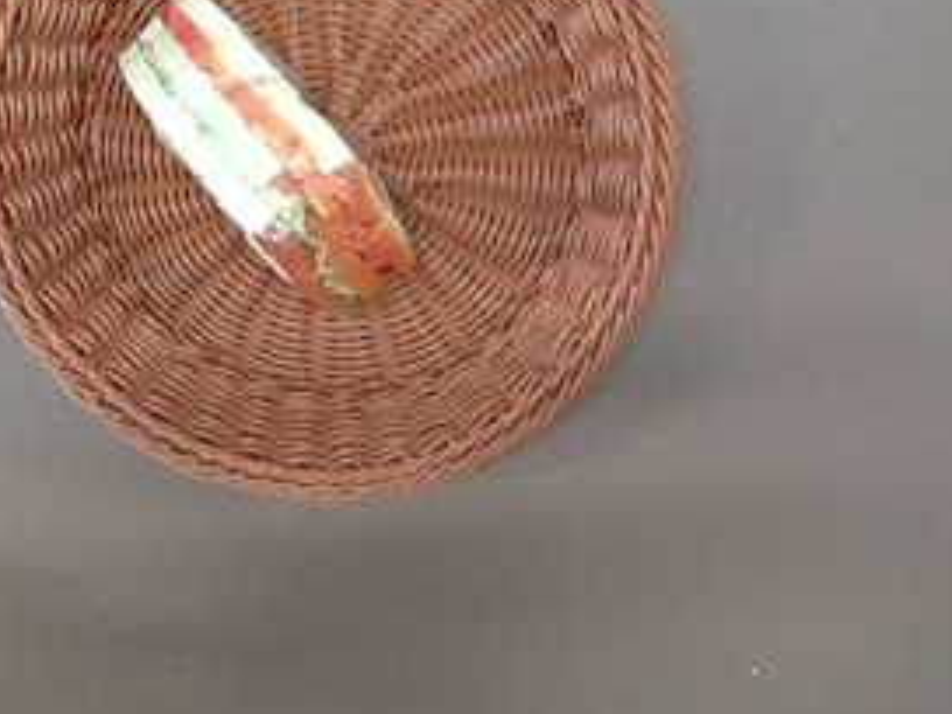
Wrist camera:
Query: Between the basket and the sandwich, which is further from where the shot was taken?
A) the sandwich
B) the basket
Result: B
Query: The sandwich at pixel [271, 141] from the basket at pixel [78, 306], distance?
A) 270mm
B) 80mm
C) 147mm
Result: C
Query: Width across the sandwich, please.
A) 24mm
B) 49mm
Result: B
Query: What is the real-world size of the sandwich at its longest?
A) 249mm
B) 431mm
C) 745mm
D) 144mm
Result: D
